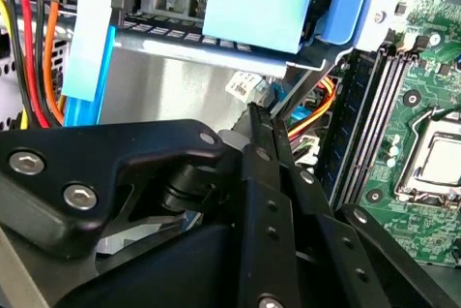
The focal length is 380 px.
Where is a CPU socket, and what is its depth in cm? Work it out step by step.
Location: (449, 145)
Endpoints: (431, 205), (455, 111)
Span in the image = √((455 − 431)² + (205 − 111)²) = 97 px
Actual span ≈ 7.1 cm
Depth = focal length × actual span ÷ span in the image = 380 × 7.1 ÷ 97 = 27.8 cm
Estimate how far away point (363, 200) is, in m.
0.280
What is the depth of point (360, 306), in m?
0.075
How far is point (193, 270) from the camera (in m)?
0.076
